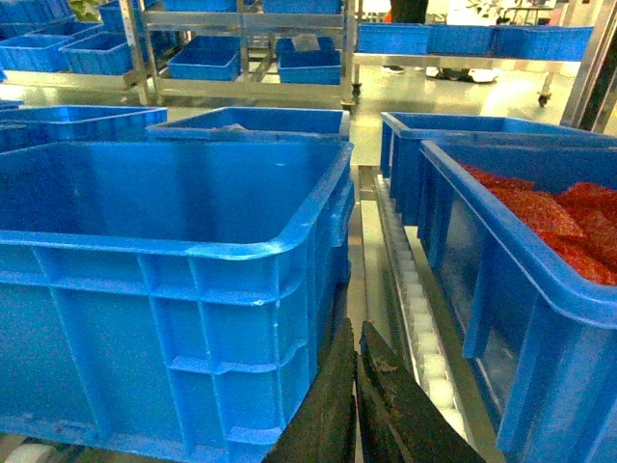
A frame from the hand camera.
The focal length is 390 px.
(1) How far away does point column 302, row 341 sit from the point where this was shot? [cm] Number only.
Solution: 23.7
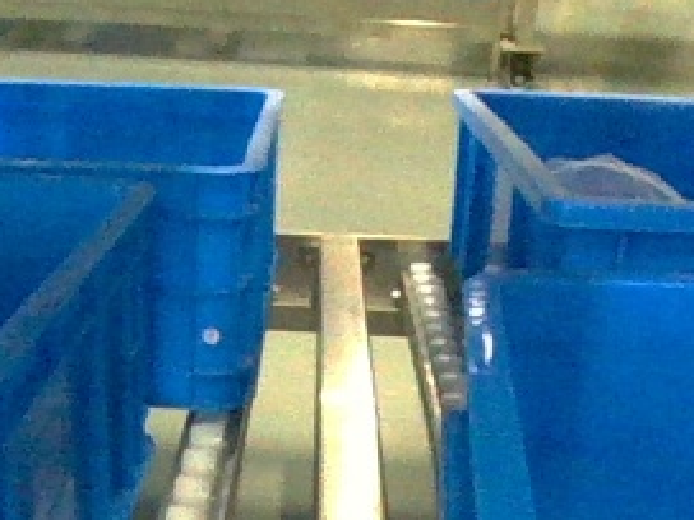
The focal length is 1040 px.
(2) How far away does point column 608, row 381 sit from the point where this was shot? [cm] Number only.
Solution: 47.2
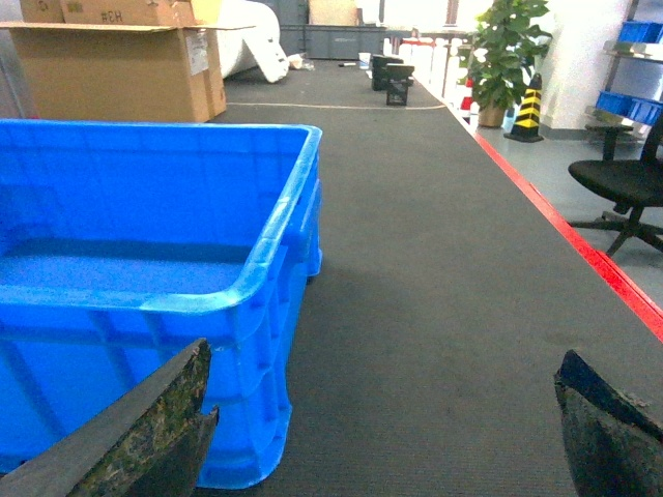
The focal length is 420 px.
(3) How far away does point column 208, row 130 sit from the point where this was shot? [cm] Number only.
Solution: 45.7
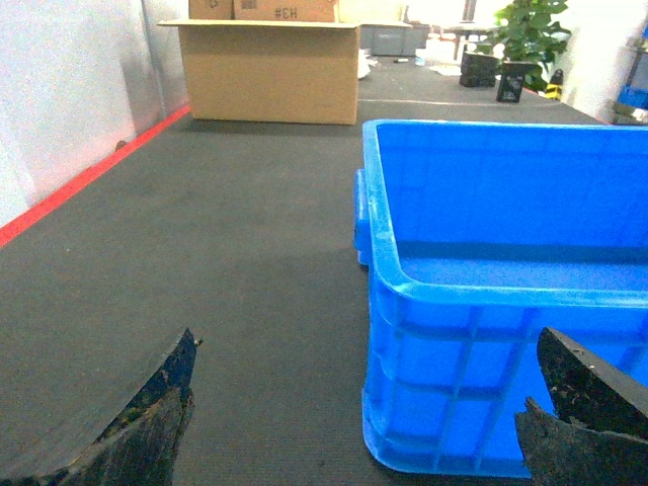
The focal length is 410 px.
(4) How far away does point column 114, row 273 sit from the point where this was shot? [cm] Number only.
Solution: 50.0
